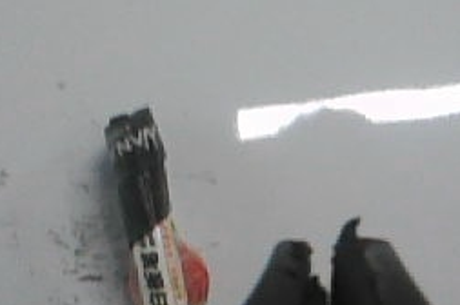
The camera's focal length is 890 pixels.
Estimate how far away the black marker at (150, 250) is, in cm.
31.6
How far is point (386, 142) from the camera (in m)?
0.370
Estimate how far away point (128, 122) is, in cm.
32.6
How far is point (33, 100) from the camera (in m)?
0.346
